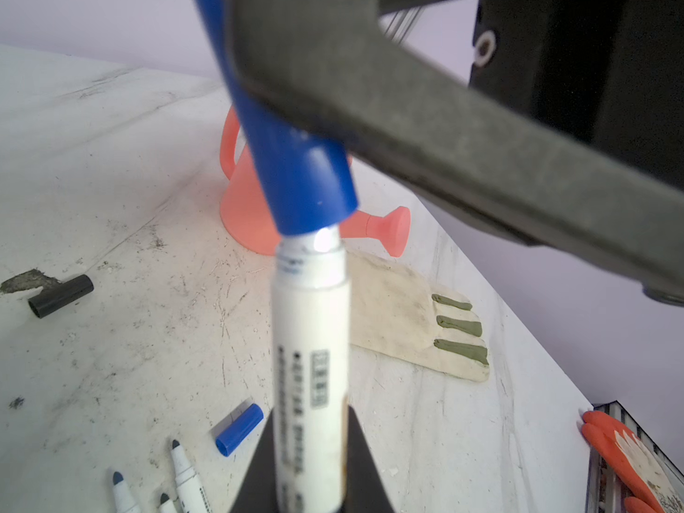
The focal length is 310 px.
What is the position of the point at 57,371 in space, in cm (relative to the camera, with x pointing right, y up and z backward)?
(-17.8, -6.7, -18.2)

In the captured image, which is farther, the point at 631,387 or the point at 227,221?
the point at 631,387

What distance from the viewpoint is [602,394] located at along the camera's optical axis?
0.58 meters

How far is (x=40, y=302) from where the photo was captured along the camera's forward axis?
0.611 ft

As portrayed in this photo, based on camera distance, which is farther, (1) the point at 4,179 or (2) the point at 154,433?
(1) the point at 4,179

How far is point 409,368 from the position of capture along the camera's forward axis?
355mm

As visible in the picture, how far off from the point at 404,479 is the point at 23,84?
19.34 inches

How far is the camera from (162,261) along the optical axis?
258 millimetres

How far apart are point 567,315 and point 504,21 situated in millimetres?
642

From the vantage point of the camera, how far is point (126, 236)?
9.96 inches

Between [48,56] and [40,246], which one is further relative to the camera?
[48,56]

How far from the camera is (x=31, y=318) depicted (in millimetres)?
188

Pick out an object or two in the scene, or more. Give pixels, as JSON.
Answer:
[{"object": "salmon watering can", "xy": [248, 203]}, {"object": "blue pen cap", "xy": [296, 174]}, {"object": "white pen", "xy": [309, 358]}]

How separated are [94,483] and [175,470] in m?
0.04

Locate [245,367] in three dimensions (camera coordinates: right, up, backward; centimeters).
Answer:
(-7.9, -8.3, -25.2)

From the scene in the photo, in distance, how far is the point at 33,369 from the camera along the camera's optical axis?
0.18m

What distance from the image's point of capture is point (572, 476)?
16.00 inches

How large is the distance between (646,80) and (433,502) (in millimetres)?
322
